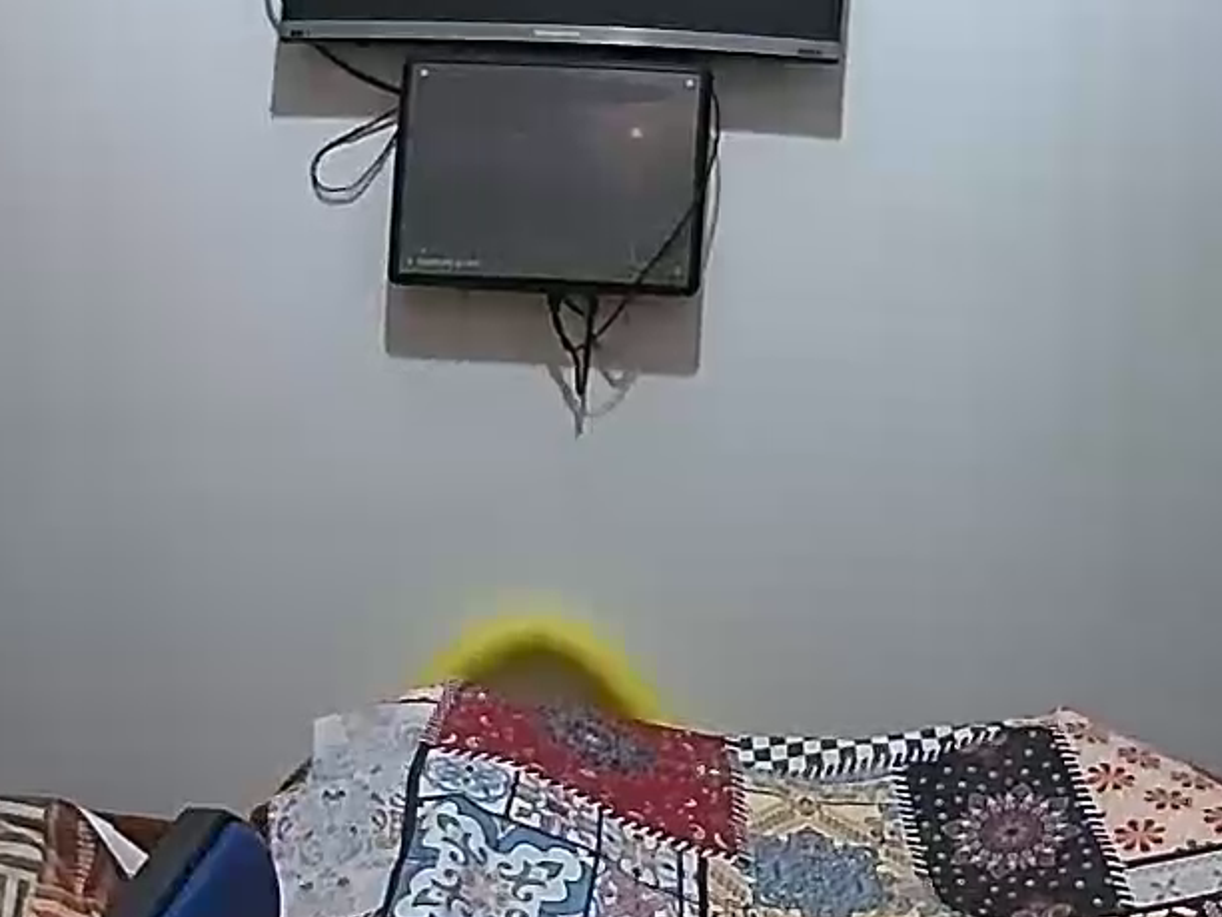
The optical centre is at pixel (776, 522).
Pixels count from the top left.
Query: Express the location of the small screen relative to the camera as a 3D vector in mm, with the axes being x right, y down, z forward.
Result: (-294, -369, 1497)
